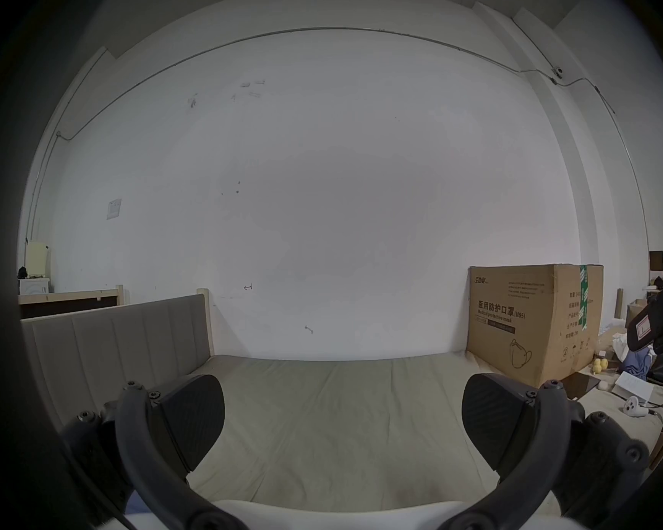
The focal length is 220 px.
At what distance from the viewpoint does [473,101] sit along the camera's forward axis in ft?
3.695

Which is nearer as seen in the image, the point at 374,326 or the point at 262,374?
the point at 262,374

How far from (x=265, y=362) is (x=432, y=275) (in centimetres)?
101.1

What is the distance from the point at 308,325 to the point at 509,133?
2046 millimetres

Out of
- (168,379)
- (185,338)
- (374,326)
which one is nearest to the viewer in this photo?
(168,379)

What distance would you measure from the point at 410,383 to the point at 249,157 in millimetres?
1446

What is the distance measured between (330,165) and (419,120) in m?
0.685

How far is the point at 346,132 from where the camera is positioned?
1.140m

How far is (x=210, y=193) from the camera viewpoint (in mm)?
1144

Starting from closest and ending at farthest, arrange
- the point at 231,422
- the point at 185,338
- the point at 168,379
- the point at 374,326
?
the point at 231,422, the point at 168,379, the point at 185,338, the point at 374,326

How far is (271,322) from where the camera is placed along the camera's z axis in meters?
1.113

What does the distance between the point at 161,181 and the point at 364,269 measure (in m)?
1.507

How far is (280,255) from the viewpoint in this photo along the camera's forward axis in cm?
112.4

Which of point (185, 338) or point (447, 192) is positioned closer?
point (185, 338)

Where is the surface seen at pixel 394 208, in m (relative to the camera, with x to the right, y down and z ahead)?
(0.337, -0.308, 1.118)

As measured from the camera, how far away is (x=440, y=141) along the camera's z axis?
1123mm

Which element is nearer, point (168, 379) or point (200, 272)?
point (168, 379)

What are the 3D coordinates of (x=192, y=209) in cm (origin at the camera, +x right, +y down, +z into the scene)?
(-86.0, -34.5, 114.3)

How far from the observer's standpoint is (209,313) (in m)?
1.104

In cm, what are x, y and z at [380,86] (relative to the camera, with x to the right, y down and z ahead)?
(32.2, -124.6, 114.9)

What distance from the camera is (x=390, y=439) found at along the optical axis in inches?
17.73

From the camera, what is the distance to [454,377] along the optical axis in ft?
2.483

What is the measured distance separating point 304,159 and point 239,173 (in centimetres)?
39.7
